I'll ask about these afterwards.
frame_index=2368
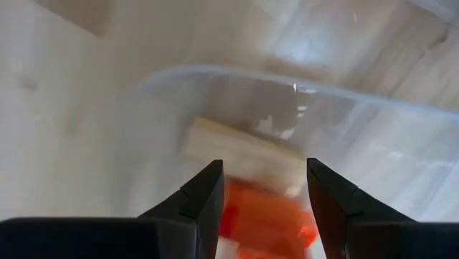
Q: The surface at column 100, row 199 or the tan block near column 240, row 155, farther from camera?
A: the surface at column 100, row 199
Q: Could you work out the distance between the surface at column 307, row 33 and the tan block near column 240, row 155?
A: roughly 7.7 cm
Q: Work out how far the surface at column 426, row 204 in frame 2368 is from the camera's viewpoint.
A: roughly 17.0 cm
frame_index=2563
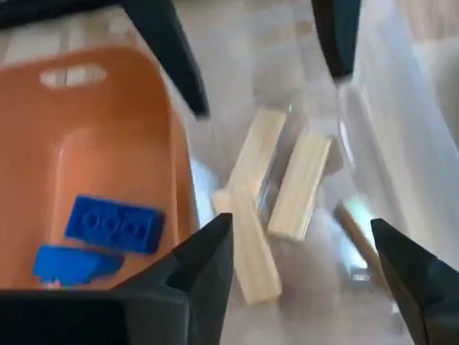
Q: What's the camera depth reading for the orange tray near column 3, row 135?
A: roughly 25.0 cm
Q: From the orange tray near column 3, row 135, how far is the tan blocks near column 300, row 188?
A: roughly 22.8 cm
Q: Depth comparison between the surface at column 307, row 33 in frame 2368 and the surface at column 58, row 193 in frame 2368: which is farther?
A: the surface at column 58, row 193 in frame 2368
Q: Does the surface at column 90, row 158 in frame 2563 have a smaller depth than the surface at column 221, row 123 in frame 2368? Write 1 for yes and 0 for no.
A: 0
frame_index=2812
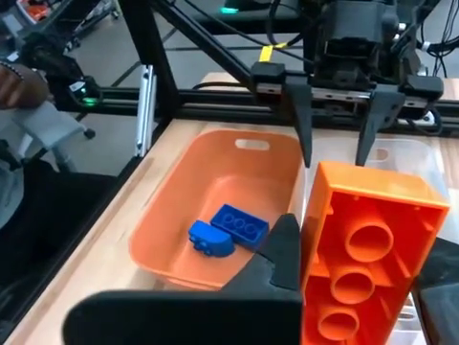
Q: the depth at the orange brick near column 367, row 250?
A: roughly 8.0 cm
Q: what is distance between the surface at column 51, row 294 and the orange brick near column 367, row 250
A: roughly 39.9 cm
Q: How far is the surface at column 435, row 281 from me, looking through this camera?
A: roughly 6.5 cm
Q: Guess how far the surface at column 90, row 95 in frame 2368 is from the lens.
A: roughly 13.8 cm
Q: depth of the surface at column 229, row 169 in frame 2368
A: roughly 13.9 cm
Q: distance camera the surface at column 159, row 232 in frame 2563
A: roughly 23.8 cm
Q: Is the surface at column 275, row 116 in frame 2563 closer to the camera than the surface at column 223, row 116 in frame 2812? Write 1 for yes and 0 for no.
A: 1
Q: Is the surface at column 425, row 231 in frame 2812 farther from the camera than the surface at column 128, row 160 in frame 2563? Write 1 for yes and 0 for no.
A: 0
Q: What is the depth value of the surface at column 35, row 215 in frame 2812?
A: roughly 58.8 cm
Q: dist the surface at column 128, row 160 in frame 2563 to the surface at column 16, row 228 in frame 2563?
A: roughly 9.4 cm
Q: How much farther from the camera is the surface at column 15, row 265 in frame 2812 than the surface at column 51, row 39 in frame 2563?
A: 18.7 cm
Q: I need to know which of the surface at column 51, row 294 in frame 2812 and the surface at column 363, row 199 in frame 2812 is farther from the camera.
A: the surface at column 51, row 294 in frame 2812
